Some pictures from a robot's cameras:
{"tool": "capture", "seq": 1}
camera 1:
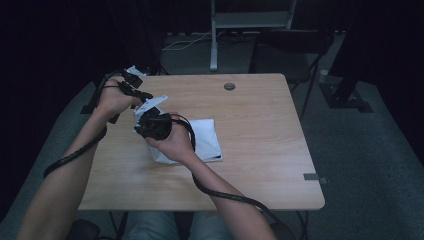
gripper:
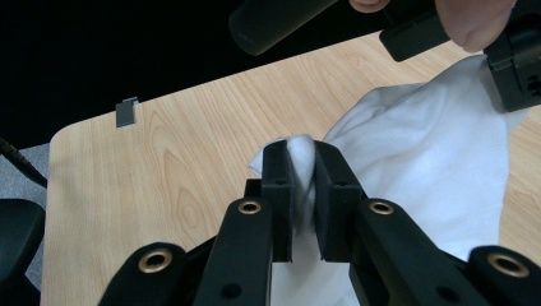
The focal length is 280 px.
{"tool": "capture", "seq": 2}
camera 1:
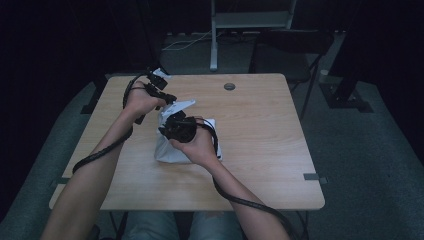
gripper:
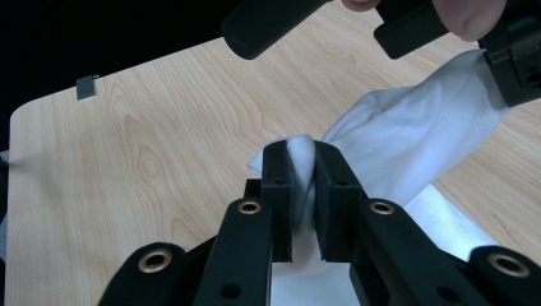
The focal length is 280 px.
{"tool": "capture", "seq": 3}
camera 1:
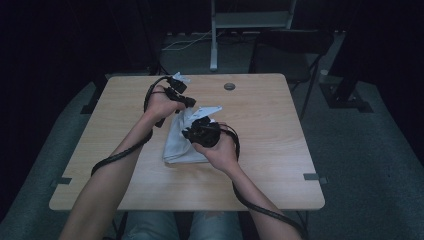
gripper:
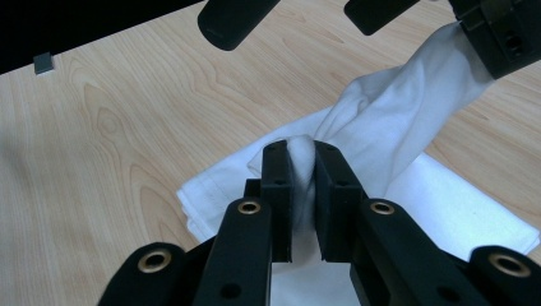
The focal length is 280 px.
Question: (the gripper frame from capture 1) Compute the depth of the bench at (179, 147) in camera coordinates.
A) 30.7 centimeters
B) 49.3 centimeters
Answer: A

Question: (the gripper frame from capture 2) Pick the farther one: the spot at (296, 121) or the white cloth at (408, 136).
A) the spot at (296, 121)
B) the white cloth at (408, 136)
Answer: A

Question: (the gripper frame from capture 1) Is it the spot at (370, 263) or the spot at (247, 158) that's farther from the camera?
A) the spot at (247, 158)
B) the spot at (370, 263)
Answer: A

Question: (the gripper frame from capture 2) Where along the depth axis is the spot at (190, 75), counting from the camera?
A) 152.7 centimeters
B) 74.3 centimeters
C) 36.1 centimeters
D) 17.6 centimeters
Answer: C

